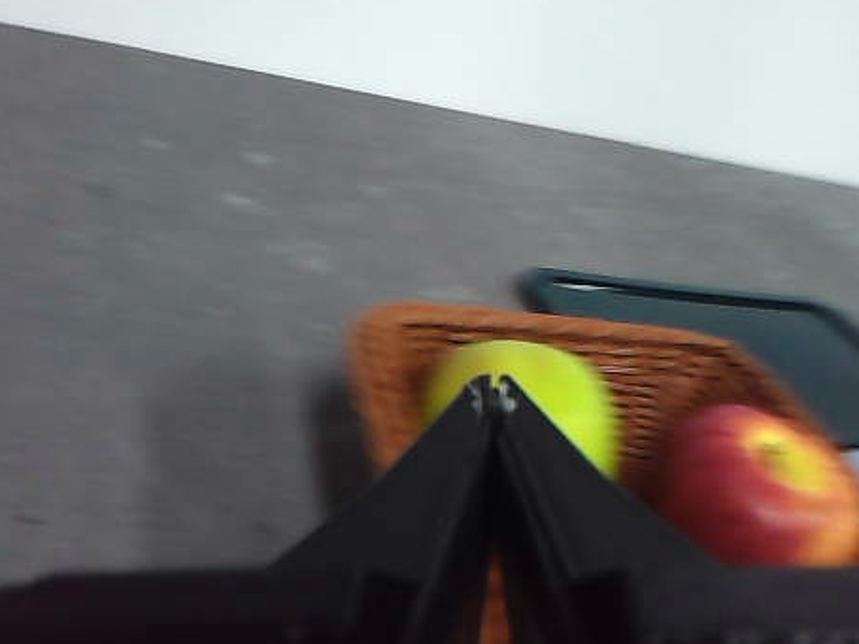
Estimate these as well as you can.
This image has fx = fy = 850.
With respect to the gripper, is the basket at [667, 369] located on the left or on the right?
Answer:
Looks like right.
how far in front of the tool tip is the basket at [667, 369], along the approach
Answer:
Something like 0.231 m.
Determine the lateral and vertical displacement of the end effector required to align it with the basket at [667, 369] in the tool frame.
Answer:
Go 0.080 m to the right and 0.125 m down.
